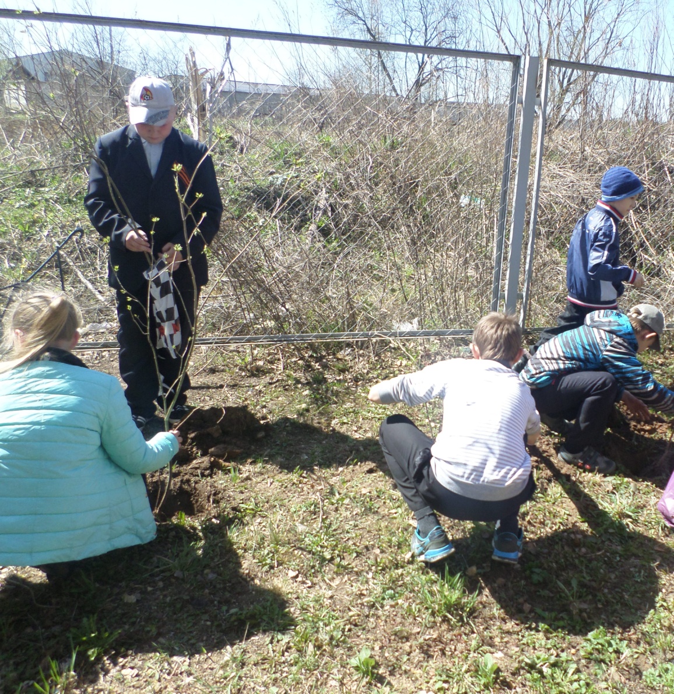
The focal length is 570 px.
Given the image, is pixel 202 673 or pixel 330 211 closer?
pixel 202 673

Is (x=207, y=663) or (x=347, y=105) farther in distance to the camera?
(x=347, y=105)

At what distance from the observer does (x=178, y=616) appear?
7.54ft

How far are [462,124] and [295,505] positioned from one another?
10.5ft

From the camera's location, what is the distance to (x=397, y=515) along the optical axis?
2.89m

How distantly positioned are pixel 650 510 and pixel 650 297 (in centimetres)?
277

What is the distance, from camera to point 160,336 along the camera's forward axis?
10.9 ft

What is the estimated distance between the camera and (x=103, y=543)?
2.31m

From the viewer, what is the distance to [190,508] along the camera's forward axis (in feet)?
9.64

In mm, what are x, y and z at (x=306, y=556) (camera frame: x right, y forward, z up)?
(-139, 2621, -968)

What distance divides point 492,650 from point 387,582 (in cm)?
50

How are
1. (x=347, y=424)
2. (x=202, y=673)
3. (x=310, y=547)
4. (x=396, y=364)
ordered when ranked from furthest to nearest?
(x=396, y=364), (x=347, y=424), (x=310, y=547), (x=202, y=673)

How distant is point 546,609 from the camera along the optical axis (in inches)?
93.1

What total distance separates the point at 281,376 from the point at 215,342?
1.87 ft

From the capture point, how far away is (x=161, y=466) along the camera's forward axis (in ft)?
7.97

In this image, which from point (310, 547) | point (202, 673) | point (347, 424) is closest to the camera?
point (202, 673)

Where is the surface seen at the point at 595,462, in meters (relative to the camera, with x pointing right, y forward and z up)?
(1.49, 3.28, -0.66)

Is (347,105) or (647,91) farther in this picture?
(647,91)

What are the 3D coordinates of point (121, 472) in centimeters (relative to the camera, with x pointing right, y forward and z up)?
(-91, 238, -53)

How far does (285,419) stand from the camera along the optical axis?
12.4ft

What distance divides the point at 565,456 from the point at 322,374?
1.83 metres

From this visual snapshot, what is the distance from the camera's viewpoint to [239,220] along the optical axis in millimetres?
4418

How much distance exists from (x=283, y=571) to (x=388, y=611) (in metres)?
0.50
